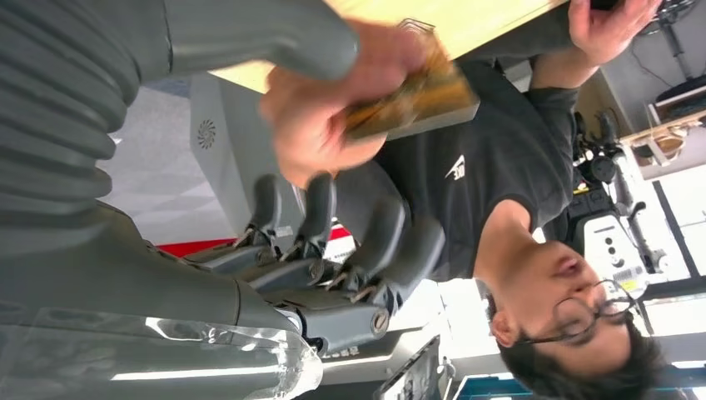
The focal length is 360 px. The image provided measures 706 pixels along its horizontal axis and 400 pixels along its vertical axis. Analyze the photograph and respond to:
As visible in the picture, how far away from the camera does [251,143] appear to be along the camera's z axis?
3.501 ft
